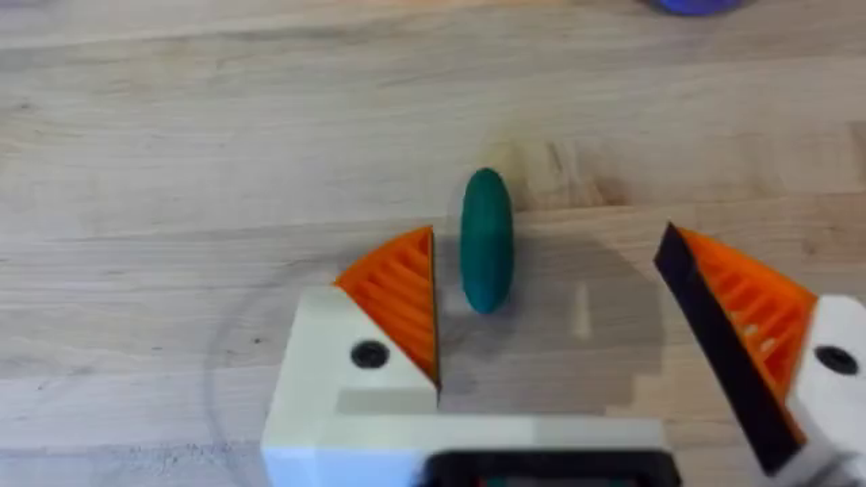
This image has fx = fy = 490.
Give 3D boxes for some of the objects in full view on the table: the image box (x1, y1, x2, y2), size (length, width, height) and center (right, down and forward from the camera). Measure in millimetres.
- green cucumber: [460, 168, 514, 314], [86, 31, 34], [33, -2, 309] mm

